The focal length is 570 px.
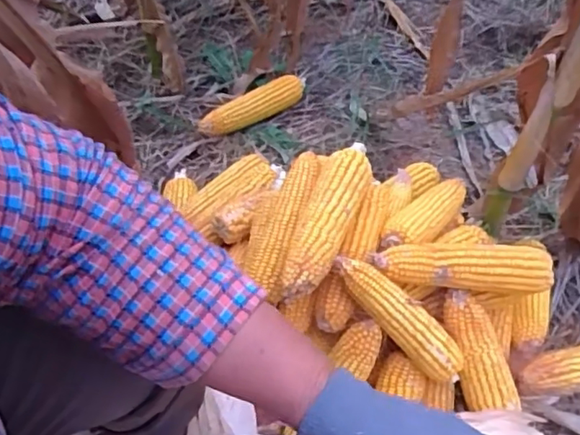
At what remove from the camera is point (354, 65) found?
4.053ft

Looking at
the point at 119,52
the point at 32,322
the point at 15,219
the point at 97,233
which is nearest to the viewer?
the point at 15,219

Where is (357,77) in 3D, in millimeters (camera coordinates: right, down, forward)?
(144, -300, 1224)

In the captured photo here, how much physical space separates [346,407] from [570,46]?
49.4 centimetres

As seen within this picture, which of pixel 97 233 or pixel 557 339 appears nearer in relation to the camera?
pixel 97 233

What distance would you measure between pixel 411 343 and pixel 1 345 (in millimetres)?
454

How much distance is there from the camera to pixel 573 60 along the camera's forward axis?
61.7 centimetres

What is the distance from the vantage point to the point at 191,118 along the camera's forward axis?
1105 millimetres

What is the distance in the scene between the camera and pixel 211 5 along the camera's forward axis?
4.200ft

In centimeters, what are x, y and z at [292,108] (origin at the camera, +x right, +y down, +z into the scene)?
(0.6, -21.3, 111.9)

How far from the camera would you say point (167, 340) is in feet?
1.094

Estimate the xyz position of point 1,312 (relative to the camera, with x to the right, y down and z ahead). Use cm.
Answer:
(-18.1, 6.0, 36.6)

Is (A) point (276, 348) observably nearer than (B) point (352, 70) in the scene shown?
Yes

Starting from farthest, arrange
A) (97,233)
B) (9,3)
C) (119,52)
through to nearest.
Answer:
1. (119,52)
2. (9,3)
3. (97,233)

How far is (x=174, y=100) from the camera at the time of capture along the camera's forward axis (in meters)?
1.130

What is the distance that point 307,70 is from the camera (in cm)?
121.0

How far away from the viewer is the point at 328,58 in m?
1.247

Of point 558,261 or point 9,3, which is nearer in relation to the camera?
point 9,3

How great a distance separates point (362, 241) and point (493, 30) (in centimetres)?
79.2

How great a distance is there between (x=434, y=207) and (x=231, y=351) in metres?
0.511

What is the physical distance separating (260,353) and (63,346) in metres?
0.142

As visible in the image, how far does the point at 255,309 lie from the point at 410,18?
3.804 ft

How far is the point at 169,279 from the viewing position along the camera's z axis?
33.6 cm
